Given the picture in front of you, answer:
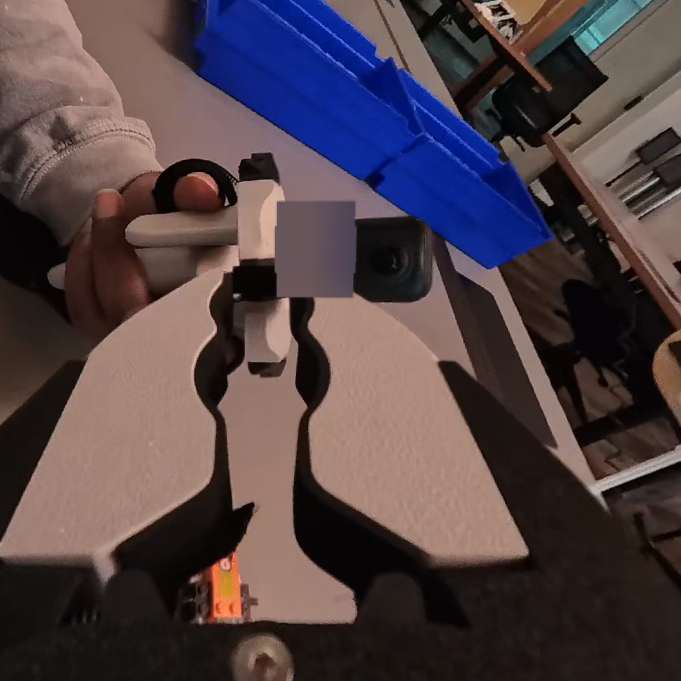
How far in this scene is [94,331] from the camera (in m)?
0.222

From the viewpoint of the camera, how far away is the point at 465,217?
0.768 meters

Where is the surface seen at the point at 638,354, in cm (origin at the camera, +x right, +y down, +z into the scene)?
(95.4, 3.3, 185.8)

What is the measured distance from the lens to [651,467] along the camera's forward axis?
1.756 ft

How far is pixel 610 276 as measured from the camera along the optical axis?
2.019m

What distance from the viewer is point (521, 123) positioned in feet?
13.053

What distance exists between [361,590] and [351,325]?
0.049 meters

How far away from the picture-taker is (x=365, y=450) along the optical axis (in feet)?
0.262

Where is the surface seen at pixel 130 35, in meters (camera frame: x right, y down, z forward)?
(-0.222, -0.322, 0.490)

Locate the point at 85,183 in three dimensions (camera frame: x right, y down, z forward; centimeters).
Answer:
(-14.6, -9.0, 26.6)

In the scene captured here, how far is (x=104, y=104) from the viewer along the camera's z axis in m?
0.289

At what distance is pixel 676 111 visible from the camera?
4813 millimetres

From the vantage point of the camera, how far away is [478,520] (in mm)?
73

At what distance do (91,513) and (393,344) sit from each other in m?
0.061
